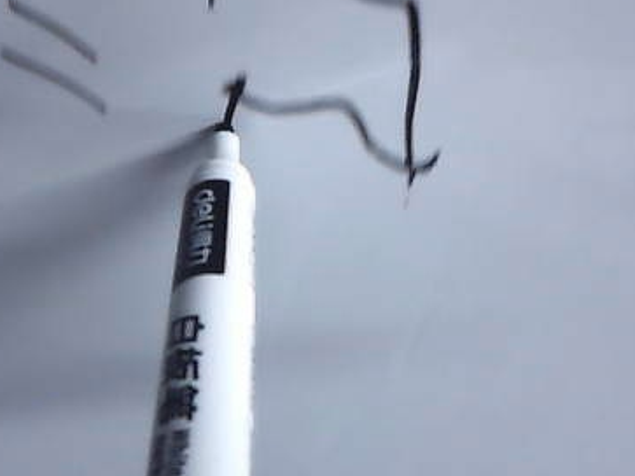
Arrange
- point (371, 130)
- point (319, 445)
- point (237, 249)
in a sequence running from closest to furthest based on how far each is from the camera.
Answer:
point (237, 249)
point (371, 130)
point (319, 445)

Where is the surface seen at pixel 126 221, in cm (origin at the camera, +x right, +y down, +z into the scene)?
(-5.1, -0.4, 20.9)

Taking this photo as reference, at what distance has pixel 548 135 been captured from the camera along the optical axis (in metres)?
0.163

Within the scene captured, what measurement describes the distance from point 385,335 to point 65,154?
9.5 cm

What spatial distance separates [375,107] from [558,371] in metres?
0.077

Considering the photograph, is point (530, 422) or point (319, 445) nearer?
point (530, 422)

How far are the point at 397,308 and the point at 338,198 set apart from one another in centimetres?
3.3

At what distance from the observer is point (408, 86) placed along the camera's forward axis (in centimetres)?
16.6

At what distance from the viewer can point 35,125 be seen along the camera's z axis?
20.2 cm

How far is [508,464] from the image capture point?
8.37 inches

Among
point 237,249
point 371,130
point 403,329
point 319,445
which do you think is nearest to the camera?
point 237,249

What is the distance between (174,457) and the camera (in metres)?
0.110

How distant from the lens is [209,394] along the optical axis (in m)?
0.118

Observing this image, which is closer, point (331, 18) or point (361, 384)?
point (331, 18)

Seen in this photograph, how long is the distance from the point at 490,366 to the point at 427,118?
6.6cm

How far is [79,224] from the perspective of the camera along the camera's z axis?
215 millimetres

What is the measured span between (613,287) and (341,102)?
0.232 ft

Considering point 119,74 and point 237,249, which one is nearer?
point 237,249

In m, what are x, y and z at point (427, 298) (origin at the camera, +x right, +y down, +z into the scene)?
(0.026, 0.014, 0.192)

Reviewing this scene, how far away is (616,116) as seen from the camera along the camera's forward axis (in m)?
0.157

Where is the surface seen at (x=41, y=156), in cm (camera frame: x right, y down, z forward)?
(-7.3, -2.2, 20.6)

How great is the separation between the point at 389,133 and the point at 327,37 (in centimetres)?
2.4

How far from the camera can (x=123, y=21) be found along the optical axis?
0.584 feet
